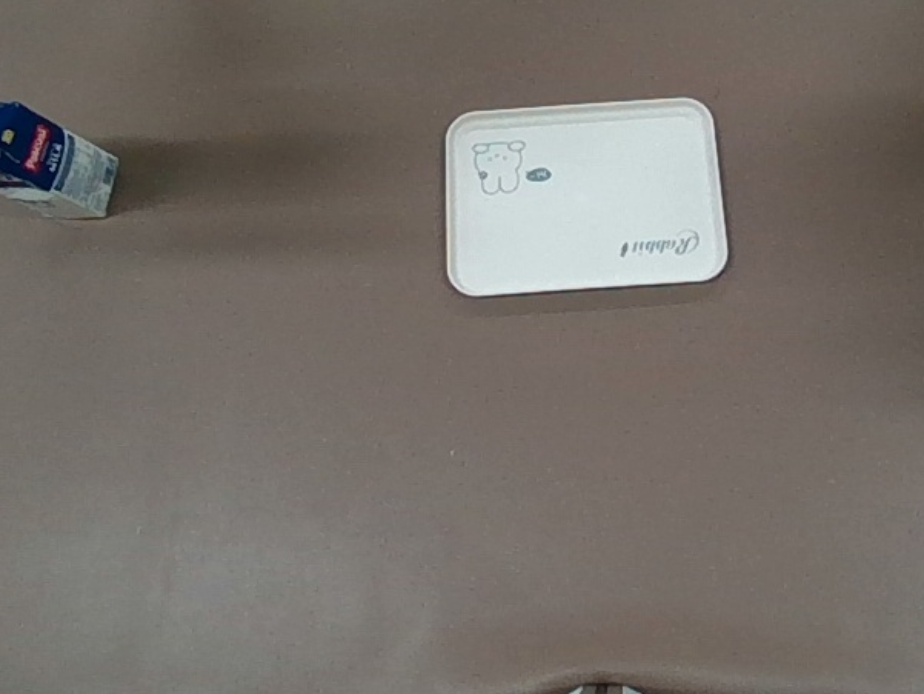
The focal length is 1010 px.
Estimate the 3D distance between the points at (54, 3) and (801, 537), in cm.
106.4
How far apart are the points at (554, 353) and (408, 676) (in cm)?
34.1
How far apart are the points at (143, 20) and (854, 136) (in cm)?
86.1
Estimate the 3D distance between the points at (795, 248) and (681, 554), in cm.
34.5
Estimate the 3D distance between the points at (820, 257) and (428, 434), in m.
0.46
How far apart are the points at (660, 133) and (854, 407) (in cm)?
36.9
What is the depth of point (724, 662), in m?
0.95
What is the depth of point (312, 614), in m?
0.99
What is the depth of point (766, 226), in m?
1.12
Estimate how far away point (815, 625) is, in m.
0.98
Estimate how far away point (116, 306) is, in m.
1.11
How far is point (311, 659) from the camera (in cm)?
97.5
